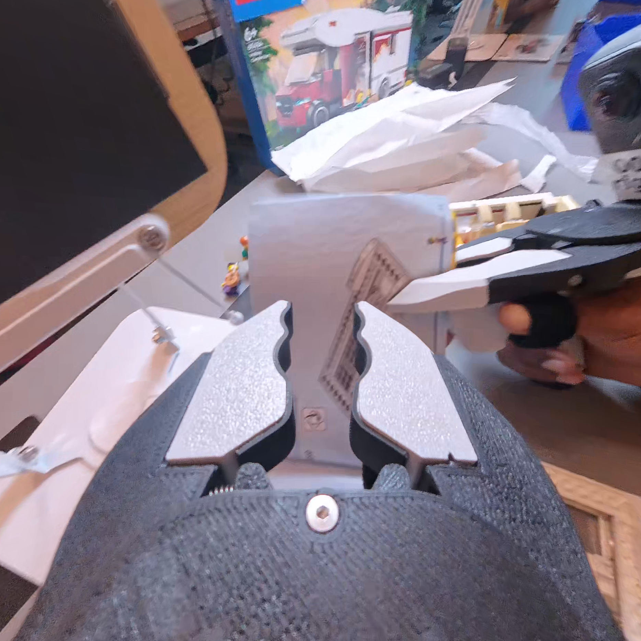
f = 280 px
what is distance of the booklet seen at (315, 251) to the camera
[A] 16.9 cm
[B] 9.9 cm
[A] 16.9 cm
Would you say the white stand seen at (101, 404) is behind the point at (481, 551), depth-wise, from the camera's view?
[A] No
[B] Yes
[B] Yes
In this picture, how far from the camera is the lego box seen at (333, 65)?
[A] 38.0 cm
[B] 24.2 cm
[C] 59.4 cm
[A] 38.0 cm
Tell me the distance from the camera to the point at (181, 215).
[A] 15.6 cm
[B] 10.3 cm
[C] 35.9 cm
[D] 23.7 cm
[A] 15.6 cm
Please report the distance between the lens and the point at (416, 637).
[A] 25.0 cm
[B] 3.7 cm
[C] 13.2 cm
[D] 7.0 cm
[B] 3.7 cm
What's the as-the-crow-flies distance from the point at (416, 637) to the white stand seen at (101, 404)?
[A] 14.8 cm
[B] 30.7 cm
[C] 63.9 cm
[B] 30.7 cm
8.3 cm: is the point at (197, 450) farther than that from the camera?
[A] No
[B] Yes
[A] No
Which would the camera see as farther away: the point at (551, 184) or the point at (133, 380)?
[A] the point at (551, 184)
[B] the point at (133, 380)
[A] the point at (551, 184)
